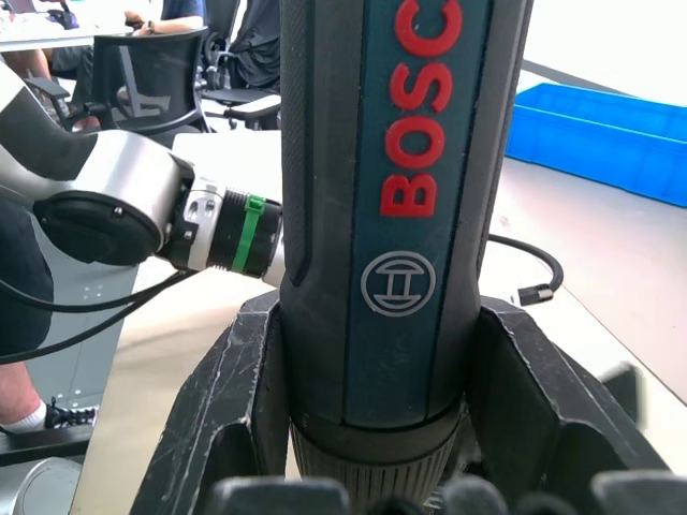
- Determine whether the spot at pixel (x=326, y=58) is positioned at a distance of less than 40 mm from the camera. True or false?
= false
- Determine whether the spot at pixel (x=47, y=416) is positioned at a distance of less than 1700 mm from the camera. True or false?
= true
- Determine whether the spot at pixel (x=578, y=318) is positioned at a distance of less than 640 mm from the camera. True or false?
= true
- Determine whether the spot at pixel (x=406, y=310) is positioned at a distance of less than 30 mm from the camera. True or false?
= false
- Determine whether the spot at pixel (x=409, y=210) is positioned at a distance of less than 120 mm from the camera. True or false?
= true
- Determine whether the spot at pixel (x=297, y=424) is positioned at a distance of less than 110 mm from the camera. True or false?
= true
